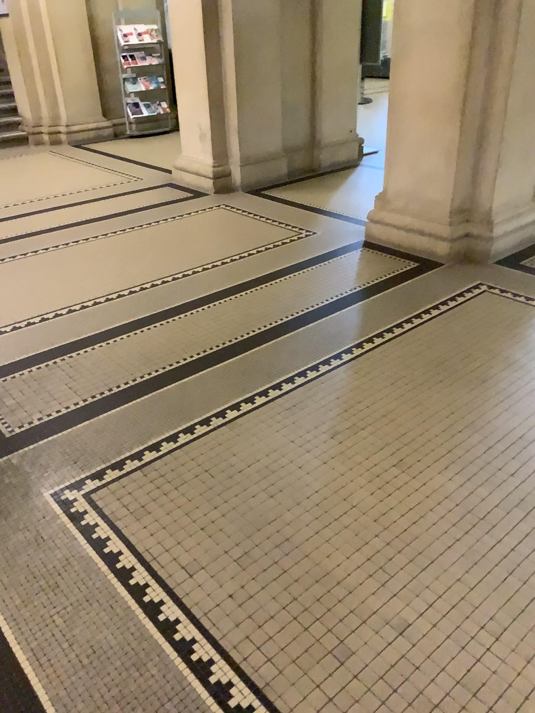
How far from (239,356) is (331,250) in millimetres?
1608

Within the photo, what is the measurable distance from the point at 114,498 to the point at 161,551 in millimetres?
315

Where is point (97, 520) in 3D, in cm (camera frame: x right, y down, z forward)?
(-56, 57, 196)

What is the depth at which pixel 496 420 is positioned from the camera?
238 centimetres

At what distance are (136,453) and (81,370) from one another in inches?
29.5

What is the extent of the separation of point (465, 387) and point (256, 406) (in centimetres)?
92

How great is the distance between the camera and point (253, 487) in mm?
2092

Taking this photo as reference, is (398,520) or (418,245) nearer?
(398,520)

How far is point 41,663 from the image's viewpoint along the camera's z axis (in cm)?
153

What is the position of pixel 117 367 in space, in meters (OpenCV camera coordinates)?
(-0.72, 0.09, 2.85)

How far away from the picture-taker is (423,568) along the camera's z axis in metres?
1.76

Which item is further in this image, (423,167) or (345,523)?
(423,167)

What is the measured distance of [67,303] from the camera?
11.6 feet

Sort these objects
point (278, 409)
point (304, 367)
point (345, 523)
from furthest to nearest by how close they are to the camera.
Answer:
1. point (304, 367)
2. point (278, 409)
3. point (345, 523)

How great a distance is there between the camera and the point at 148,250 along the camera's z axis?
4328mm

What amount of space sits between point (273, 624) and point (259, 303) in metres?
2.12

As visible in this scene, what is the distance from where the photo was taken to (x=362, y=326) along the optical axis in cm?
317

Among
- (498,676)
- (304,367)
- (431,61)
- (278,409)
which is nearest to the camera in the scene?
(498,676)

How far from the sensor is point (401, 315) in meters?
3.28

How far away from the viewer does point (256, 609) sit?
1.65 metres

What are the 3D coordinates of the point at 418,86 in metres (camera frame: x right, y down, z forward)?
(0.96, -1.65, 3.73)

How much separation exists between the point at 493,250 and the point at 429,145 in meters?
0.81

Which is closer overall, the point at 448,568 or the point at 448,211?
the point at 448,568
